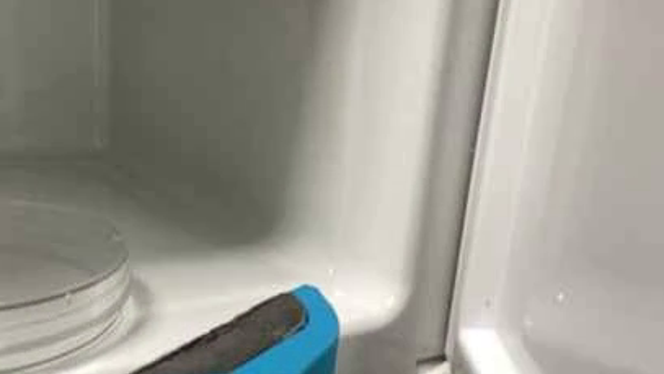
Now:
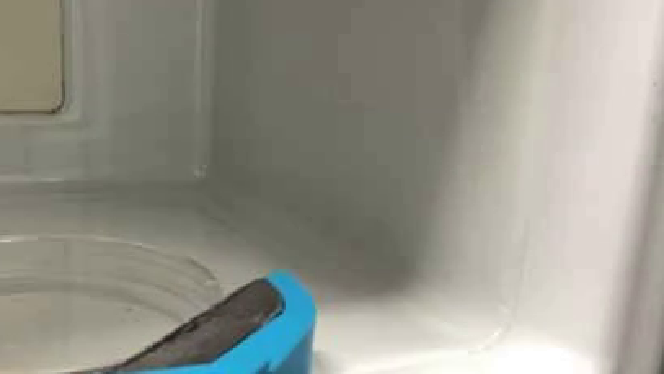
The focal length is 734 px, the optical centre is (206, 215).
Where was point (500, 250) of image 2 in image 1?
[334, 203]
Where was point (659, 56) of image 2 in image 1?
[437, 41]
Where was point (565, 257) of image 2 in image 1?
[378, 204]
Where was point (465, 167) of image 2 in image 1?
[309, 135]
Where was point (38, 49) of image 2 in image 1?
out of view
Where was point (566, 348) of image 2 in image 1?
[379, 277]
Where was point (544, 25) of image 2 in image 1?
[361, 16]
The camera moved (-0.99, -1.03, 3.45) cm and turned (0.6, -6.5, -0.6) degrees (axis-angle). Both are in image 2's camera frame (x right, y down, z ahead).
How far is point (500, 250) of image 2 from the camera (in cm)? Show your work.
In image 1: (334, 203)
Lens distortion: small
With the camera's turn undone = (334, 203) rotated by (-0.6, 6.5, 0.6) degrees = (422, 212)
Disparity in x = 422 - 500 = -78 px
Pixels from centre = 422 - 206 = 216 px
Depth = (focal length * move right - pixels from centre * move ahead) / disparity = (734 * (-0.99) - 216 * 3.45) / (-78) = (-726.66 - 745.2) / (-78) = -1471.86 / (-78) = 18.9 cm
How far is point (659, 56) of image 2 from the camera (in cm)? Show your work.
In image 1: (437, 41)
Lens distortion: small
With the camera's turn undone = (437, 41) rotated by (-0.6, 6.5, 0.6) degrees = (534, 45)
Disparity in x = 534 - 659 = -125 px
Pixels from centre = 534 - 206 = 328 px
Depth = (focal length * move right - pixels from centre * move ahead) / disparity = (734 * (-0.99) - 328 * 3.45) / (-125) = (-726.66 - 1131.6) / (-125) = -1858.26 / (-125) = 14.9 cm
